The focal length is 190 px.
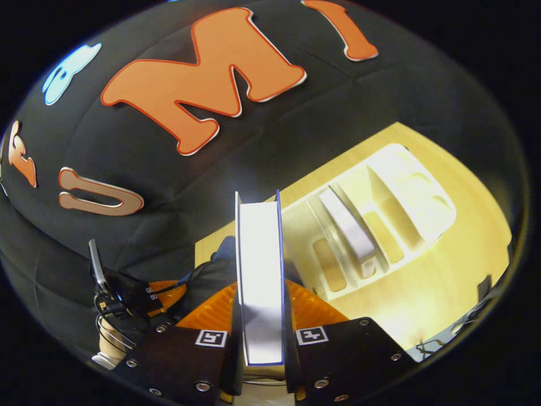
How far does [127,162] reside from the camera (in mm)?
324

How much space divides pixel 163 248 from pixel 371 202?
0.757 m

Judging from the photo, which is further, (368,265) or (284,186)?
(284,186)

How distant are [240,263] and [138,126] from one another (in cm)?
37.6

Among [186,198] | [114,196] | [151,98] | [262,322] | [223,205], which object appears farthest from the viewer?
[223,205]

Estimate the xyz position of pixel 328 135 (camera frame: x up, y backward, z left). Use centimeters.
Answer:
(23.2, -49.6, -18.0)

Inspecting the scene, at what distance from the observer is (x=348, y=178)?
0.377 meters

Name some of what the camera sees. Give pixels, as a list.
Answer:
- bookshelf [422,192]

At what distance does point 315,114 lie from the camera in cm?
41.6

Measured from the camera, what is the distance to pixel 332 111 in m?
0.420

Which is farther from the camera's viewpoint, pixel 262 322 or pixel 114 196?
pixel 114 196

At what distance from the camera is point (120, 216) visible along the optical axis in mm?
441

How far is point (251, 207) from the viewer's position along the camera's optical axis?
0.131m

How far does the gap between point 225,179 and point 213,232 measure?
0.338 metres

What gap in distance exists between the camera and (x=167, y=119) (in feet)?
0.957

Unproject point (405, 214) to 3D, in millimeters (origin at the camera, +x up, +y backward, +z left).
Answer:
(-23, -287, -269)

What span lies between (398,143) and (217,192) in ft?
2.215

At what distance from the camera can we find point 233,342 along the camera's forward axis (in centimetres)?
6.1
